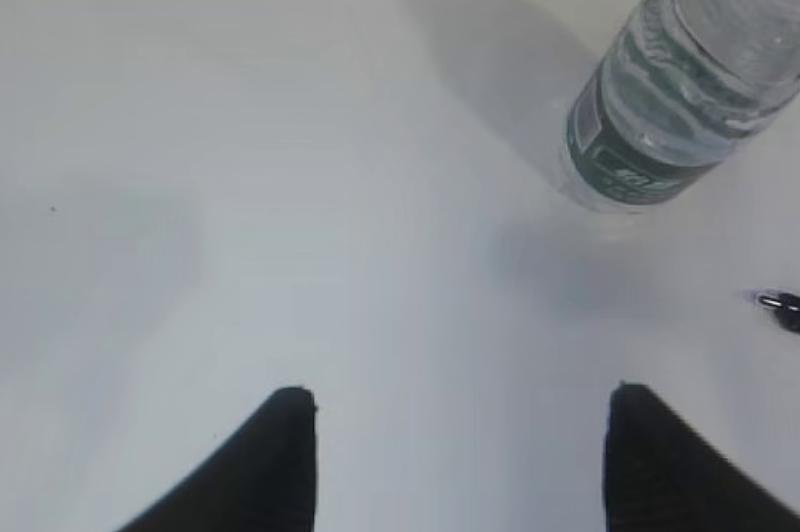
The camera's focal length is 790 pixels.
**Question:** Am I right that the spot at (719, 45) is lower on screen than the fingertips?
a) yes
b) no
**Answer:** b

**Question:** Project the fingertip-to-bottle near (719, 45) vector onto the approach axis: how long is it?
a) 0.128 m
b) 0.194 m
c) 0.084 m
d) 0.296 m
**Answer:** a

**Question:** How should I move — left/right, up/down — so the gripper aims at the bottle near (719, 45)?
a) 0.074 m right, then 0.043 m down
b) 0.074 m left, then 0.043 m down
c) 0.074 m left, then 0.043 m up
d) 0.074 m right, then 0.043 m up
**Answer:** d

